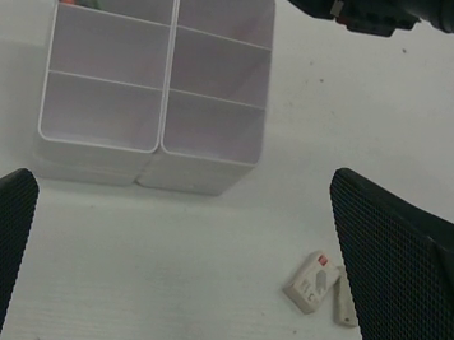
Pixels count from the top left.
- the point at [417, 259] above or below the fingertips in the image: below
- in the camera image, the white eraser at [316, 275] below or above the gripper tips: below
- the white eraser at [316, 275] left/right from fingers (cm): 11 right
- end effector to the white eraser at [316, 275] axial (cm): 12
